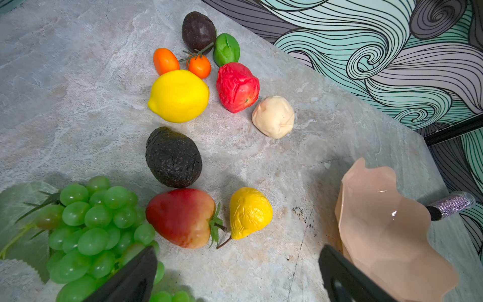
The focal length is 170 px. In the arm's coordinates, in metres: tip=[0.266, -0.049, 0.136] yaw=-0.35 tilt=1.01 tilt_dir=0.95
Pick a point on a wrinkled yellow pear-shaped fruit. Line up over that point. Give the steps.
Wrinkled yellow pear-shaped fruit: at (250, 208)
Spot straight below the gripper: (192, 252)
Gap right in the image ≈ 0.053 m
Gap up in the image ≈ 0.043 m
Image right, in the arm's axes = (cos(yaw), sin(yaw)) = (cos(-0.35), sin(-0.35)) = (0.939, -0.343)
Image up, in the arm's axes = (-sin(yaw), cos(yaw)) = (0.343, 0.939)
Move = gap right × image right + gap up × image up = 0.053 × (0.939, -0.343) + 0.043 × (0.343, 0.939) = (0.065, 0.022) m
Target = tip + move = (0.266, -0.049) + (0.065, 0.022) = (0.331, -0.027) m
Length of the move = √(0.065² + 0.022²) = 0.069 m
Lined up already (within 0.02 m)? 0.069 ≥ 0.02, so no
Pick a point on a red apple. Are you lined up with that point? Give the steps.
Red apple: at (180, 211)
Spot straight below the gripper: (192, 252)
Gap right in the image ≈ -0.026 m
Gap up in the image ≈ 0.035 m
Image right, in the arm's axes = (cos(yaw), sin(yaw)) = (cos(-0.35), sin(-0.35)) = (0.939, -0.343)
Image up, in the arm's axes = (-sin(yaw), cos(yaw)) = (0.343, 0.939)
Move = gap right × image right + gap up × image up = -0.026 × (0.939, -0.343) + 0.035 × (0.343, 0.939) = (-0.012, 0.042) m
Target = tip + move = (0.266, -0.049) + (-0.012, 0.042) = (0.254, -0.007) m
Length of the move = √((-0.012)² + 0.042²) = 0.044 m
Lined up (within 0.02 m)? 0.044 ≥ 0.02, so no
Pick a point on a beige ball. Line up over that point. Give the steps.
Beige ball: at (272, 115)
Spot straight below the gripper: (192, 252)
Gap right in the image ≈ 0.096 m
Gap up in the image ≈ 0.181 m
Image right, in the arm's axes = (cos(yaw), sin(yaw)) = (cos(-0.35), sin(-0.35)) = (0.939, -0.343)
Image up, in the arm's axes = (-sin(yaw), cos(yaw)) = (0.343, 0.939)
Move = gap right × image right + gap up × image up = 0.096 × (0.939, -0.343) + 0.181 × (0.343, 0.939) = (0.152, 0.137) m
Target = tip + move = (0.266, -0.049) + (0.152, 0.137) = (0.418, 0.088) m
Length of the move = √(0.152² + 0.137²) = 0.205 m
Lined up already (within 0.02 m)? 0.205 ≥ 0.02, so no
